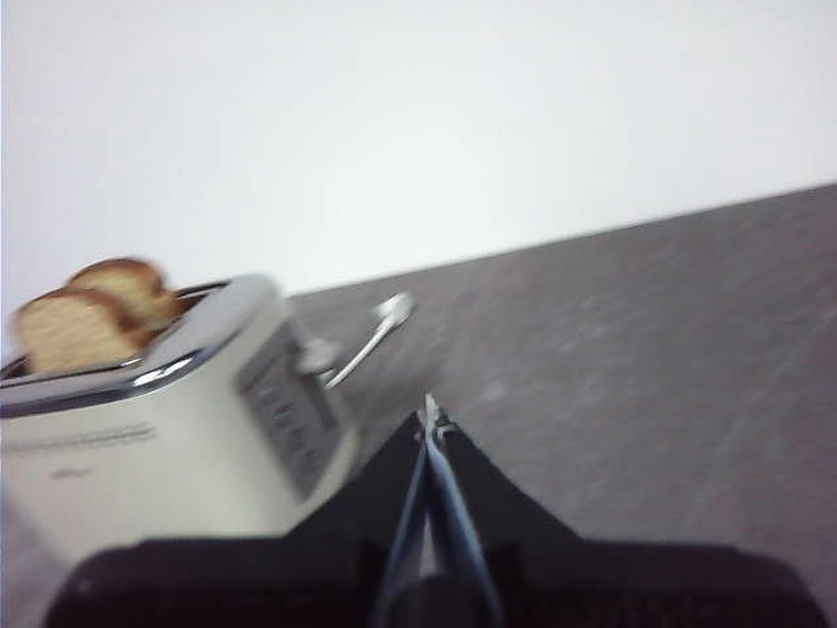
1. Say someone nudges the toaster straight toward the middle of the picture. Would it slide left or right?
Right.
2. Suppose the picture is shown in a mirror. Does the toaster then appear on the right?
Yes.
